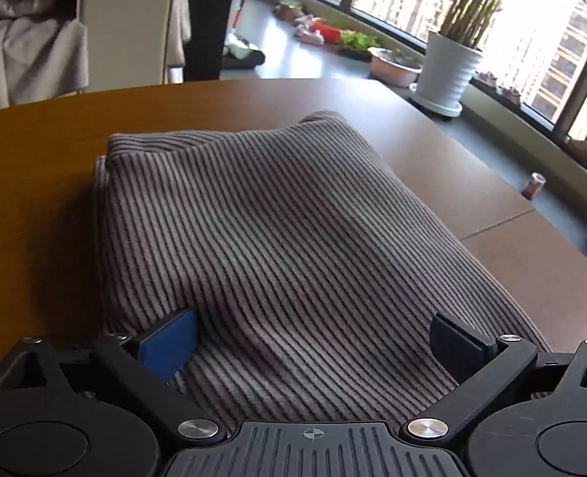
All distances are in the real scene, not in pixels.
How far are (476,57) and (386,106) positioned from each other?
1641 mm

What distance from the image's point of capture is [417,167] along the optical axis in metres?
0.331

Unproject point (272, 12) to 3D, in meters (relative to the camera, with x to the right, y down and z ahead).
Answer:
(-0.208, -1.982, 3.028)

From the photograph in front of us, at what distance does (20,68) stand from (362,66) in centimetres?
209.6

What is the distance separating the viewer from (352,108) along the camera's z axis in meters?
0.394

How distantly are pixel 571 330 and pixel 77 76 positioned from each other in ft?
3.252

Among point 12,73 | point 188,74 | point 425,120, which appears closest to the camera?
point 425,120

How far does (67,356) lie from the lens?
82 mm

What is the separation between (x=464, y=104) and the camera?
203.1 centimetres

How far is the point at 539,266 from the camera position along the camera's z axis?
0.266 meters

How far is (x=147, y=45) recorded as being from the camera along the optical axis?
0.829 meters

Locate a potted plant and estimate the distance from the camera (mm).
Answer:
[451,75], 1735 mm

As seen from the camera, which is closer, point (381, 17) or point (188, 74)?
point (188, 74)

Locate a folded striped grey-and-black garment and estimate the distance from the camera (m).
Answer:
(270, 242), 0.182 m

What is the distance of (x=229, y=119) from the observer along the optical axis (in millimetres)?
320

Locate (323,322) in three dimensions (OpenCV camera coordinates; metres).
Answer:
(0.012, 0.035, 0.158)

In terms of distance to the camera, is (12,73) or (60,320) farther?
(12,73)

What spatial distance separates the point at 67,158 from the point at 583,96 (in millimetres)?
2132

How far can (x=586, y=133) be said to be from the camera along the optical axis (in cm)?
154.3
